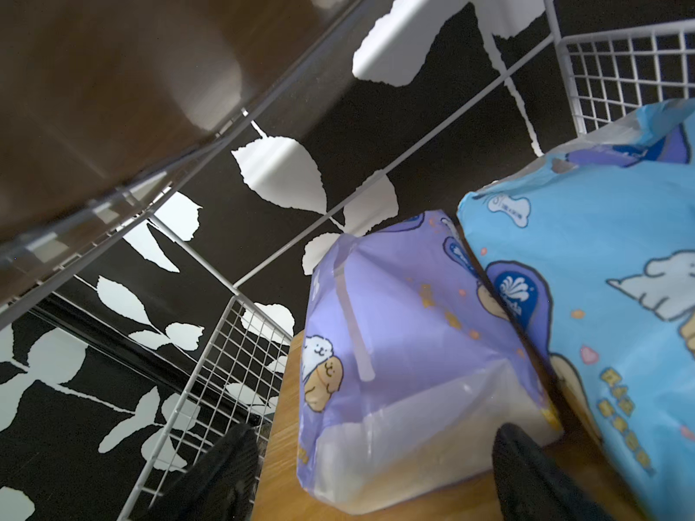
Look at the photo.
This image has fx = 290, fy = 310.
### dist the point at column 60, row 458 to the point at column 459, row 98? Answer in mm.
Approx. 724 mm.

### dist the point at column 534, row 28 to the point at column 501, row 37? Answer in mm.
Approx. 23 mm.

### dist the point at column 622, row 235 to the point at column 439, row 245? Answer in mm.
Approx. 68 mm.

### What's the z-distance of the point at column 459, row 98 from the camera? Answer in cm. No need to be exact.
Approx. 24 cm.

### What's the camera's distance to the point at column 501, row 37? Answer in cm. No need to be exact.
Approx. 21 cm.

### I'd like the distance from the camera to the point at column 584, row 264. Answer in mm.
Approx. 88 mm.

